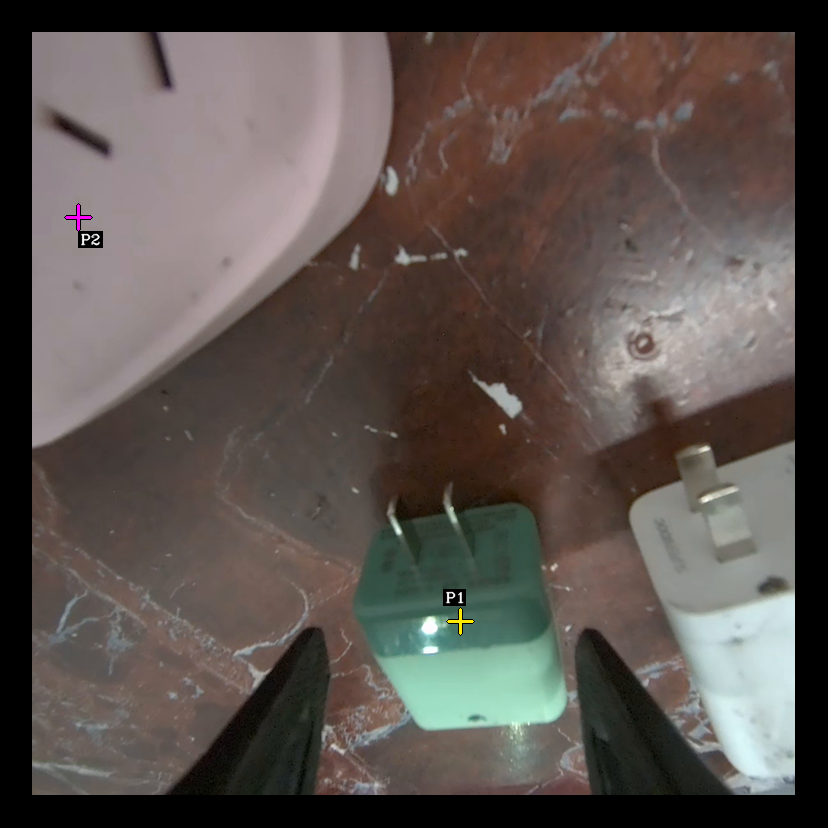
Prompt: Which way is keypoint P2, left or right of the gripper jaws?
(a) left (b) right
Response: (a)

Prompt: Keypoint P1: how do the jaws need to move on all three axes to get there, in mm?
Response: Right: 2 mm, then up: 14 mm, then back: 2 mm

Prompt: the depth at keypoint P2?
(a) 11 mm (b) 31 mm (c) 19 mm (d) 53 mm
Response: (d)

